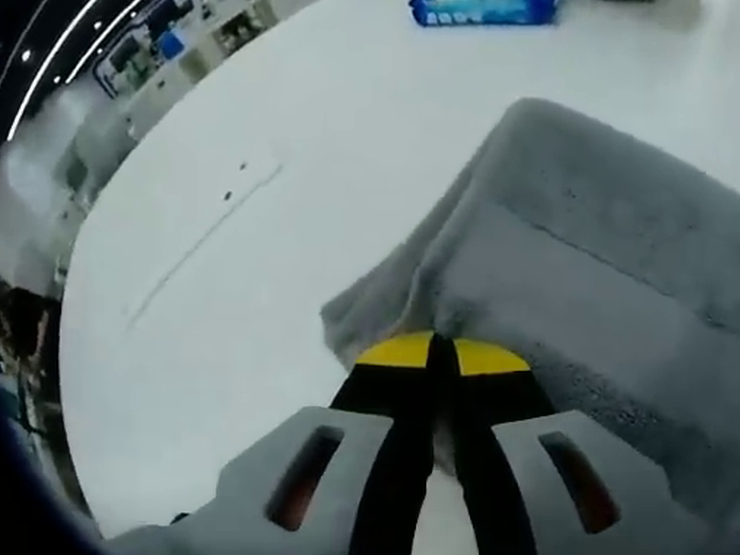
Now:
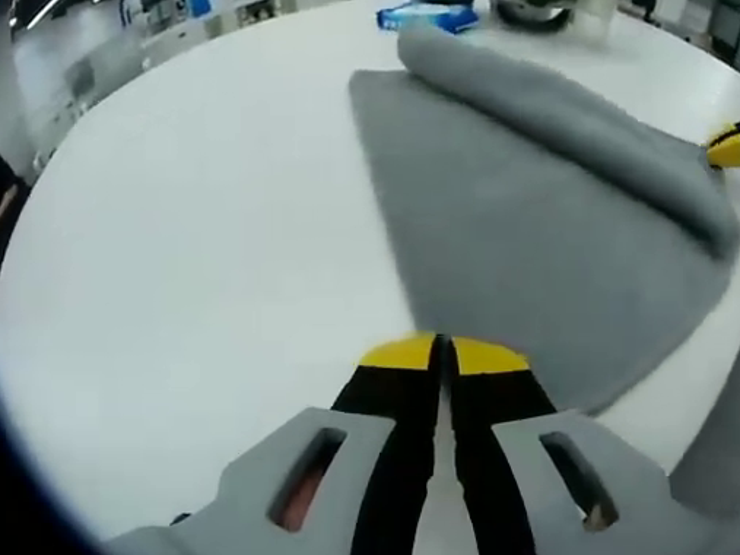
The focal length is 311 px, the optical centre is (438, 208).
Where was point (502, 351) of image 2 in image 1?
on the gripper
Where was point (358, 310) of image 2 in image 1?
out of view
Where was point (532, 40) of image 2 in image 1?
[641, 12]
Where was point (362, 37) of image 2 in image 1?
[404, 49]
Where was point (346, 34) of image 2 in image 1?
[371, 48]
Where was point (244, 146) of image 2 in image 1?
hidden
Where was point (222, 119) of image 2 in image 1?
[245, 333]
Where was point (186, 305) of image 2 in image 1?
out of view
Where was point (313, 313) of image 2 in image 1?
out of view
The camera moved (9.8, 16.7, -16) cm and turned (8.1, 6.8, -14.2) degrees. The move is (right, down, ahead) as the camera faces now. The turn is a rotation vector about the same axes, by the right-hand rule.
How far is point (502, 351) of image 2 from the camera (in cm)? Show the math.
Same point in image 1: it moves with the camera, so can't triangulate
Depth ≈ 9.4 cm
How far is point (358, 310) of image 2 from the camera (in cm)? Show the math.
Same point in image 1: out of view, so can't triangulate
Depth ≈ 14.4 cm
